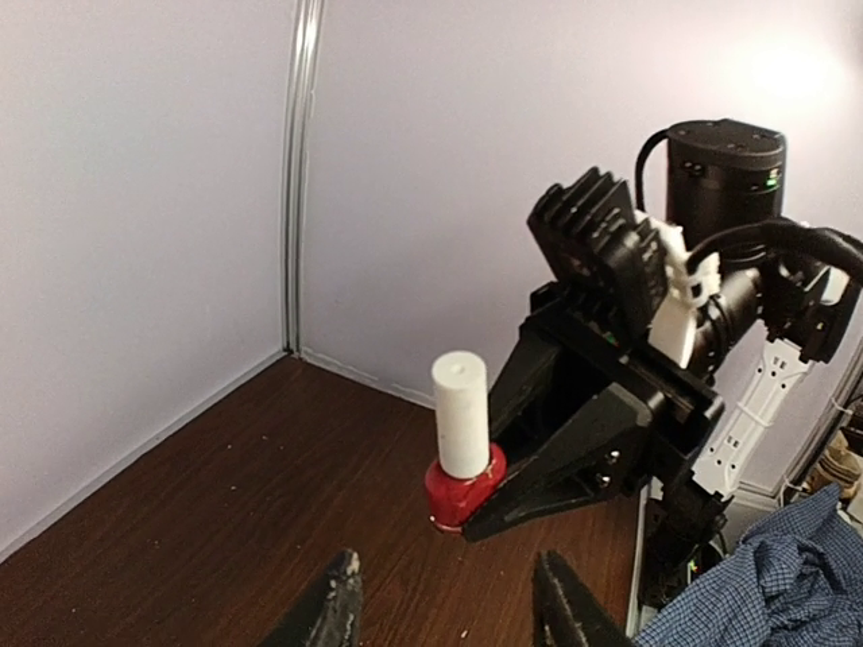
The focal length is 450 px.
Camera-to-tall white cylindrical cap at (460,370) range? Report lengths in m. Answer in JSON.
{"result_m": 0.125}
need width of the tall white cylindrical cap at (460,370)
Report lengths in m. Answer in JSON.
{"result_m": 0.015}
